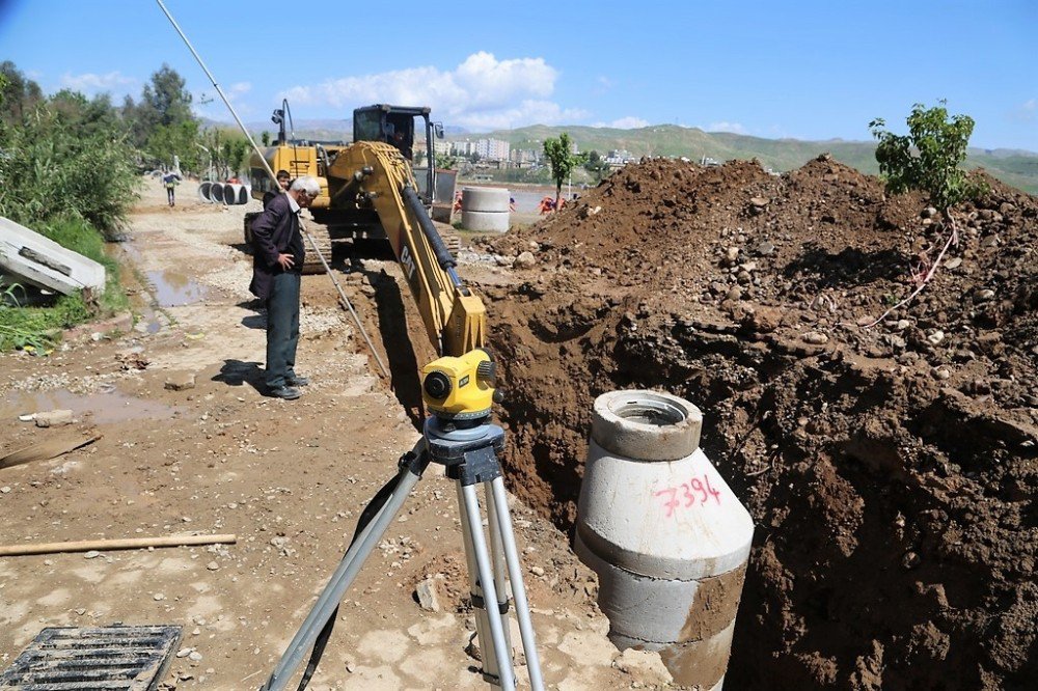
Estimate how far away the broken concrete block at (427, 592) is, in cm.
389.1
